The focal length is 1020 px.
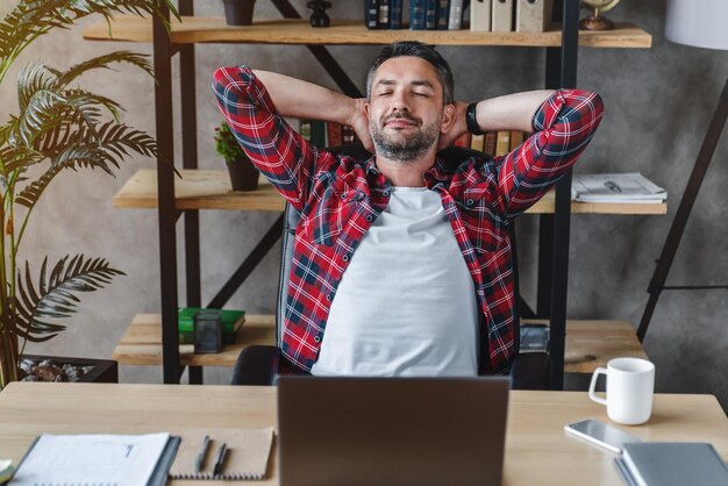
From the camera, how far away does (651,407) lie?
1769mm

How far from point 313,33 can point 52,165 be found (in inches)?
31.2

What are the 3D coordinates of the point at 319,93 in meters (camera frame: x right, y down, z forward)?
(-0.11, -0.36, 2.49)

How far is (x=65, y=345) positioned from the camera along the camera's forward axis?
3.66m

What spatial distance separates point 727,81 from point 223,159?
1.58 m

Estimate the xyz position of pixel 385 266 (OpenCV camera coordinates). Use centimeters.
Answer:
(5, 5, 231)

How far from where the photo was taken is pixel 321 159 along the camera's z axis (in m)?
2.46

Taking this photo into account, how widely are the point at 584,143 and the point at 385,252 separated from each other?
1.74ft

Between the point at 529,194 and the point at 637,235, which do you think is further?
the point at 637,235

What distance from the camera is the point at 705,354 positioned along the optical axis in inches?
143

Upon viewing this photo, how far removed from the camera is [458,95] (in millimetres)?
3396

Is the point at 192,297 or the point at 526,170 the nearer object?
the point at 526,170

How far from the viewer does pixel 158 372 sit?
3.71m

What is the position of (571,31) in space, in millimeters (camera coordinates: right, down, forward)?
(564, -573, 2779)

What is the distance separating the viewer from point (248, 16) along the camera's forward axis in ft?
9.64

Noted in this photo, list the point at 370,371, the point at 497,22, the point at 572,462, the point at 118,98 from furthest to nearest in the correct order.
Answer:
the point at 118,98 > the point at 497,22 > the point at 370,371 > the point at 572,462

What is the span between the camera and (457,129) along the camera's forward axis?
2512 mm

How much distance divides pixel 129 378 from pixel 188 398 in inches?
79.9

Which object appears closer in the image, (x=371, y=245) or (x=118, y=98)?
(x=371, y=245)

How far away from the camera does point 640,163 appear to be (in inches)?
134

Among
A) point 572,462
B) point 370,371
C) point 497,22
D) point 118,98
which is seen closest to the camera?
point 572,462

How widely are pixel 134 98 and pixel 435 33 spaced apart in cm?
111

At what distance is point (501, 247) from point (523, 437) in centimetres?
78
